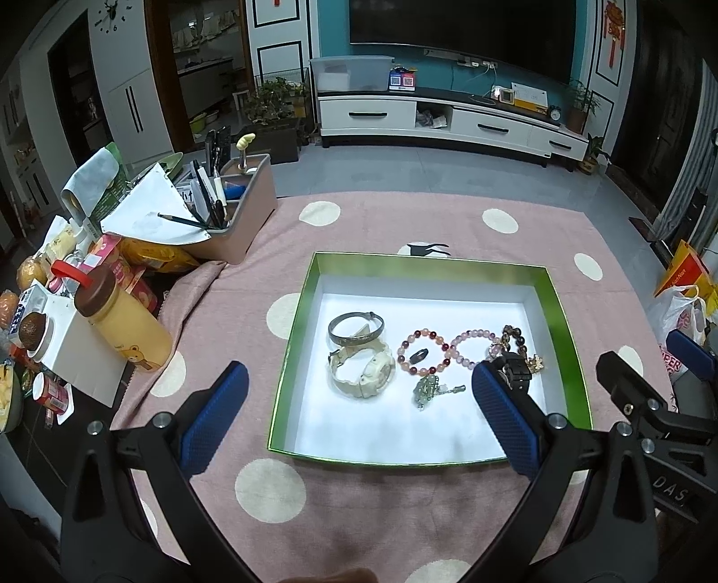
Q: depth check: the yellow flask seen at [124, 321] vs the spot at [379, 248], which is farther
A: spot at [379, 248]
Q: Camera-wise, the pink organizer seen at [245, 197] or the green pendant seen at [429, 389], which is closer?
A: green pendant
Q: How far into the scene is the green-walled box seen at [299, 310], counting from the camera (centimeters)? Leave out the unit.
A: 24.9
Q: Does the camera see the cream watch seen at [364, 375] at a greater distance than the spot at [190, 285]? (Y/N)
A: N.
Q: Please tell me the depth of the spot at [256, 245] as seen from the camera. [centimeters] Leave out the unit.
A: 41.5
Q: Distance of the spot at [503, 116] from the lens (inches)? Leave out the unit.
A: 54.5
